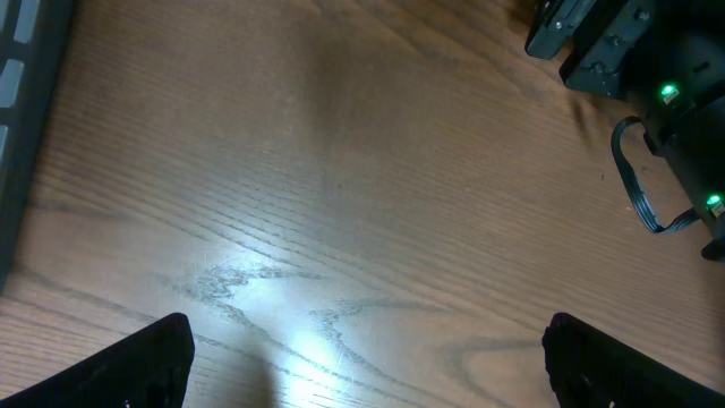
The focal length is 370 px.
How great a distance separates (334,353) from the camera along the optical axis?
29.8 cm

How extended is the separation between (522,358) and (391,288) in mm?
137

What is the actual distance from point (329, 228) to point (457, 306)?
126 millimetres

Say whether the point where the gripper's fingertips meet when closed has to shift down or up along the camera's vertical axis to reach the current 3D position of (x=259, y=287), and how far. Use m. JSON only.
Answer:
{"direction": "down", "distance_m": 0.030}

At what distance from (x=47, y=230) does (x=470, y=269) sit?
31.7 cm

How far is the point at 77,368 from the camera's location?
2.53 inches

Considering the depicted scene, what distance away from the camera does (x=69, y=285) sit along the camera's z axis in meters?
0.265

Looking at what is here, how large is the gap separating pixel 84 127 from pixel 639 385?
0.317m

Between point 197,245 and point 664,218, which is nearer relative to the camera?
point 197,245

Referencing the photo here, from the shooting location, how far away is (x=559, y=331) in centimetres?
8.9

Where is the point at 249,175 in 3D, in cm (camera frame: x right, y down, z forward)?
(-8.4, -2.2, 26.9)

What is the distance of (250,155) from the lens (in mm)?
267

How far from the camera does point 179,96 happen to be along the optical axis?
0.838 feet

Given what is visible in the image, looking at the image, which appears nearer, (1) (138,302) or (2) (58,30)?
(2) (58,30)

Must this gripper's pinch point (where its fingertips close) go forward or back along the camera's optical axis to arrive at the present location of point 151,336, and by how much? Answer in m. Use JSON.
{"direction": "back", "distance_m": 0.017}

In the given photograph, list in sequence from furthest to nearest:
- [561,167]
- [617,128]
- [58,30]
[561,167]
[617,128]
[58,30]

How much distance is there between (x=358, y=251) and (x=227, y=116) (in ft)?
0.455

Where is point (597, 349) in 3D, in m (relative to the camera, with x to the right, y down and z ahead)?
(0.048, 0.030, 0.075)

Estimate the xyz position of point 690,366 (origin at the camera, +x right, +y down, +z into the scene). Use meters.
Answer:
(0.307, 0.152, 0.343)

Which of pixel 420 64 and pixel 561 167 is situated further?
pixel 561 167

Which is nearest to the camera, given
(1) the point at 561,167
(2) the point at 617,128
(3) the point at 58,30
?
(3) the point at 58,30

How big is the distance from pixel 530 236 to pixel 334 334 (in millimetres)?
180

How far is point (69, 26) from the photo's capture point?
24.1 centimetres

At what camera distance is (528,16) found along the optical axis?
277mm

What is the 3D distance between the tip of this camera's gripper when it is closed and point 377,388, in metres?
0.244

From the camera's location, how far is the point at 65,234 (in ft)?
0.851

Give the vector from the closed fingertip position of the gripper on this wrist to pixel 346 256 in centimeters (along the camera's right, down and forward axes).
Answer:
(-1.4, 0.7, 19.2)
